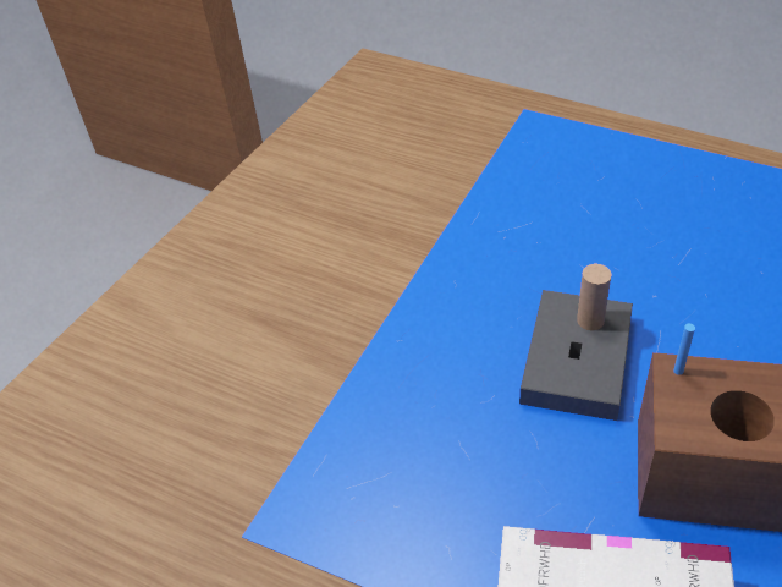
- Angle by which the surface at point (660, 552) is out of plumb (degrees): 90
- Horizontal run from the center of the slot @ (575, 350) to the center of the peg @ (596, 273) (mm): 22
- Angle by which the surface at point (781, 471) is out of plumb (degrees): 0
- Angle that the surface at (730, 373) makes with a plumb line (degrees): 90
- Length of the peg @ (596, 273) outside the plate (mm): 33
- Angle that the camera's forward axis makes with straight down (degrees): 44
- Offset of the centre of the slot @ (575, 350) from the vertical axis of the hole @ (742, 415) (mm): 90
